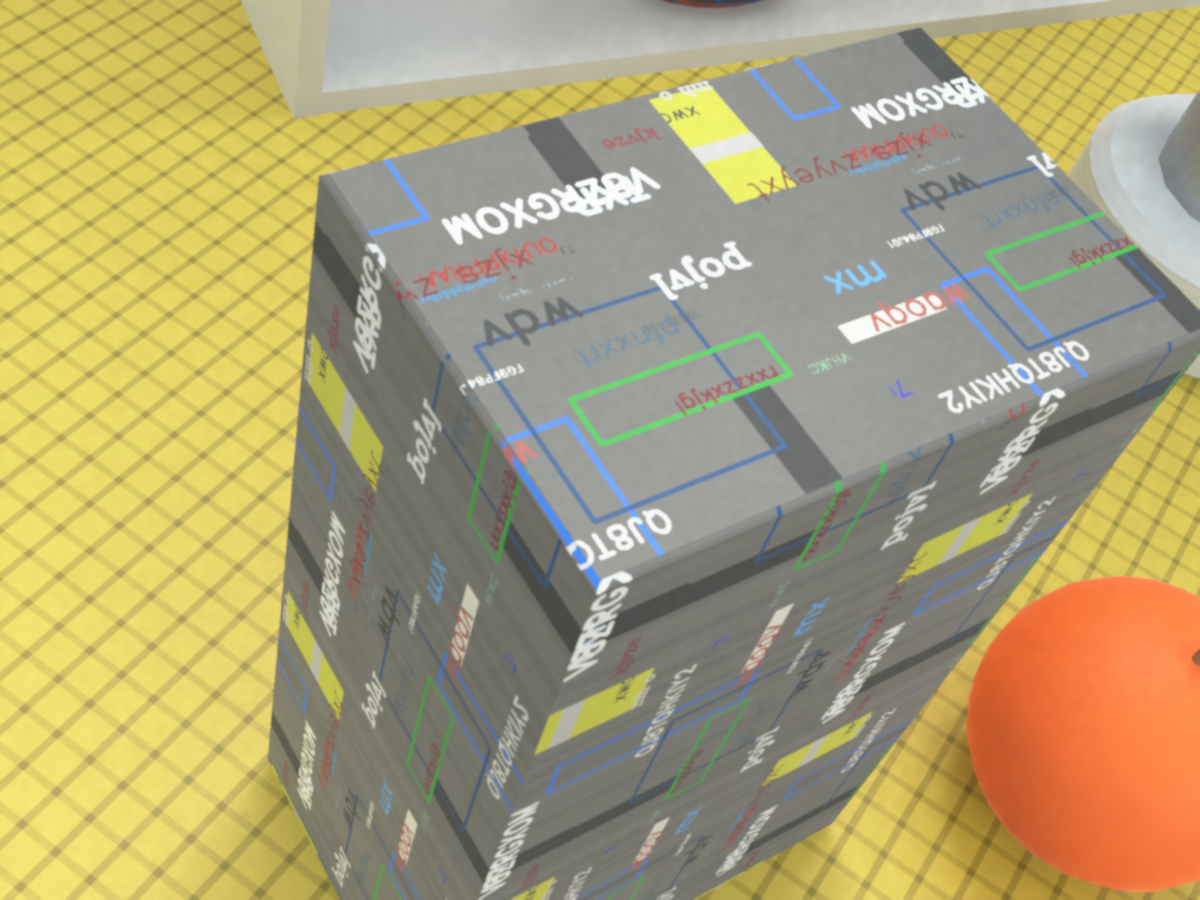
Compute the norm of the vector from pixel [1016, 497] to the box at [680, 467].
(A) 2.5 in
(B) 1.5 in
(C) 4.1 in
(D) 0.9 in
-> (A)
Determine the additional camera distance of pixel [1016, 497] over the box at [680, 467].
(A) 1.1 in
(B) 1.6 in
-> (B)
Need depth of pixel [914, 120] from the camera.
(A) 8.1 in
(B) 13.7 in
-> (A)
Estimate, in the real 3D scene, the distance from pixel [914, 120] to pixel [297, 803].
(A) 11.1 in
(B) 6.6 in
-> (B)
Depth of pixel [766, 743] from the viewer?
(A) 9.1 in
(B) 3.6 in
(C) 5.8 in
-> (A)
